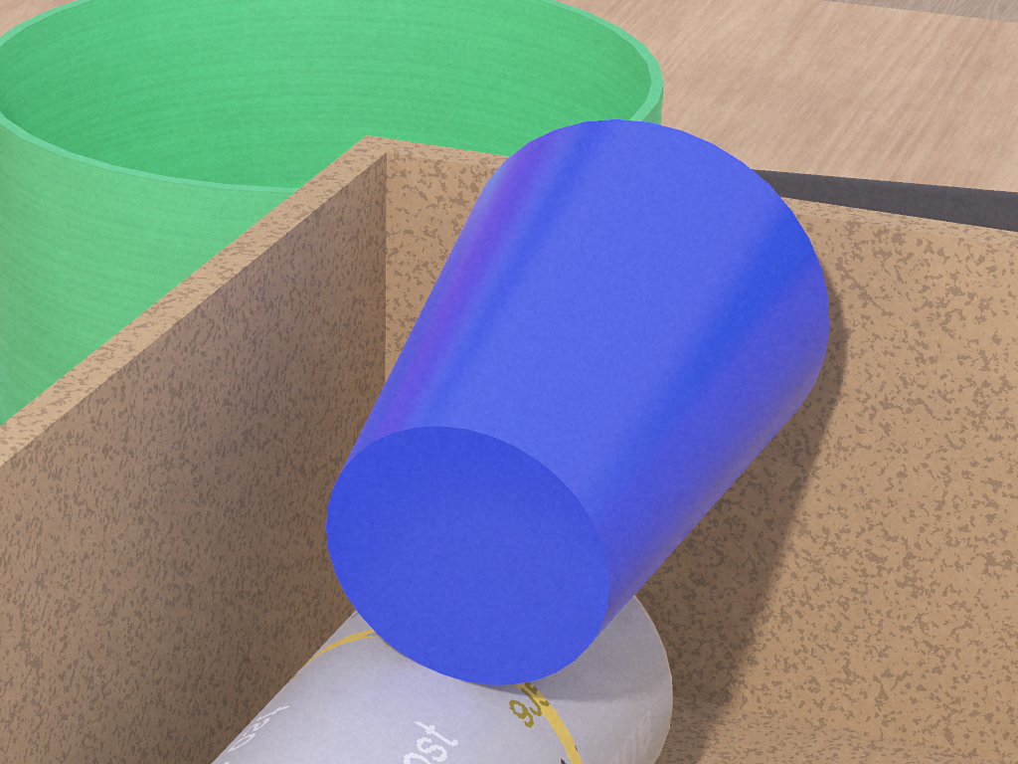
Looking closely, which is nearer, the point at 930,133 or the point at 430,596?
the point at 430,596

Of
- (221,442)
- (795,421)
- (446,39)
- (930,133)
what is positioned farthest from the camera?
(930,133)

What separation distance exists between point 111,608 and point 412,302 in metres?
0.13

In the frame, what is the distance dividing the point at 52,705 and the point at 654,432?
0.398 feet

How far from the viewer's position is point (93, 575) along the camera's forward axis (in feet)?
2.30

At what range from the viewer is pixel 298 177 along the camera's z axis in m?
1.03

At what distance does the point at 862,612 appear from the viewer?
807 mm

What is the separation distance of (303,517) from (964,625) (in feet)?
0.46

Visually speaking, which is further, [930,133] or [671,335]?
[930,133]

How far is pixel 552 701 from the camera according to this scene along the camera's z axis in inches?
28.02

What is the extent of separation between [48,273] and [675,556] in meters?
0.17

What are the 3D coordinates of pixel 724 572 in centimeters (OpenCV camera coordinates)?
(4.6, 4.1, 81.5)

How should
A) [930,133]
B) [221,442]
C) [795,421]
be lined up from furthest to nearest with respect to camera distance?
[930,133], [795,421], [221,442]

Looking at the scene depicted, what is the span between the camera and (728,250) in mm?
728

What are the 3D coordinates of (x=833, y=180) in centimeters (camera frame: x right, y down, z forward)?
(7.1, -4.4, 82.8)

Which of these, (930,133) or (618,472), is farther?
(930,133)

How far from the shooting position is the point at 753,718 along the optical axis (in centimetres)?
82.3

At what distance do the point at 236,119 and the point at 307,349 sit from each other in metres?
0.25

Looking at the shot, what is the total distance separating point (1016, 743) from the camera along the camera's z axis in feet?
2.64

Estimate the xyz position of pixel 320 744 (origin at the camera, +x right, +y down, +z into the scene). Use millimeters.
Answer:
(-34, 65, 673)

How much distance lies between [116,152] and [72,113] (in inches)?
0.84

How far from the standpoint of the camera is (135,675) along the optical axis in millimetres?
726

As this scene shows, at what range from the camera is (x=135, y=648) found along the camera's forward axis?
2.376ft
